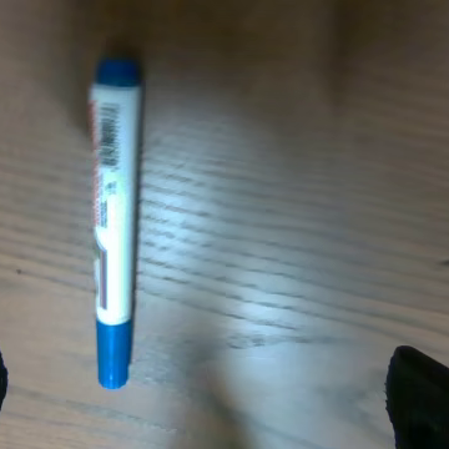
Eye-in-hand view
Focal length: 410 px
<question>how far is the marker at (117,82) away from the gripper tips
(in inches) Roughly is fine. Say it as you would aloud.</question>
<answer>Three inches</answer>
<question>State the distance between the gripper fingertips and the blue cap at (115,336). (in inches) Roughly is fine. Say it as you would aloud.</question>
<answer>Three inches</answer>
